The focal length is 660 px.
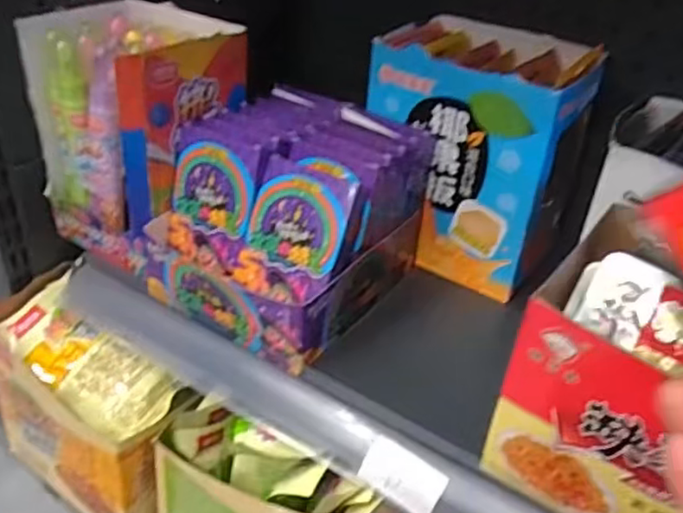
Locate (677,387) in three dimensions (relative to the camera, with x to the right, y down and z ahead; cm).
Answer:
(11.0, 4.3, 21.6)

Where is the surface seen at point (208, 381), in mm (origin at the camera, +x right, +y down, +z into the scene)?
(-98, 92, 487)

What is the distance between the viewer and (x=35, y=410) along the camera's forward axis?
544mm

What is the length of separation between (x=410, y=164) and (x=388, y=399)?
20.8 centimetres

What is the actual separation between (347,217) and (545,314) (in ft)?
0.517

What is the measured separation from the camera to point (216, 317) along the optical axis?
0.469 m

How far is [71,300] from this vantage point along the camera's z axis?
0.558 meters

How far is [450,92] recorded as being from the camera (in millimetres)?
478

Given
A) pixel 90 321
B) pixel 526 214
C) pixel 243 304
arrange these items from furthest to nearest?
1. pixel 90 321
2. pixel 526 214
3. pixel 243 304

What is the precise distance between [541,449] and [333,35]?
0.470 m

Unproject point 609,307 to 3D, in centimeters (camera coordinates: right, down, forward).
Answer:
(15.6, 3.0, 38.4)

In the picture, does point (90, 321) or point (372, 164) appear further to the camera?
point (90, 321)

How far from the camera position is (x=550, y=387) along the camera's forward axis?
334mm

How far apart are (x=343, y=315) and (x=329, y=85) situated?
30.6cm

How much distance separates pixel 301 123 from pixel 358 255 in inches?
4.46

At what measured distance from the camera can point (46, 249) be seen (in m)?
0.591

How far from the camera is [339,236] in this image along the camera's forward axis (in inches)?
17.11

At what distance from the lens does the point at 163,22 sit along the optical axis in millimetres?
529

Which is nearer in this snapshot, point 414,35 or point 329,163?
point 329,163

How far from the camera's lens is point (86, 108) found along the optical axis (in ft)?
1.619

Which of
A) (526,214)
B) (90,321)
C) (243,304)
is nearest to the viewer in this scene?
(243,304)

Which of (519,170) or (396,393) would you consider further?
(396,393)

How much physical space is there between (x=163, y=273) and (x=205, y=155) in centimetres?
9.4
